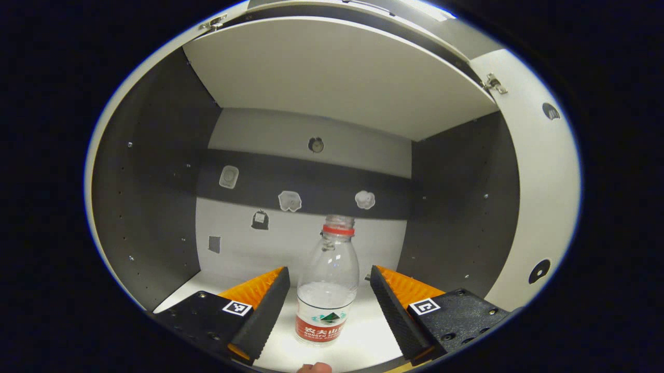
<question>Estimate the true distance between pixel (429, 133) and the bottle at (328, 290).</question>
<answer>about 391 mm</answer>
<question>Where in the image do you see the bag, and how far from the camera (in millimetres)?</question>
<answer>I can't spot any bag.</answer>
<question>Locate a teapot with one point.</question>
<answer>I don't see a teapot.</answer>
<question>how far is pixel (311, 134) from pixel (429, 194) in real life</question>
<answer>about 294 mm</answer>
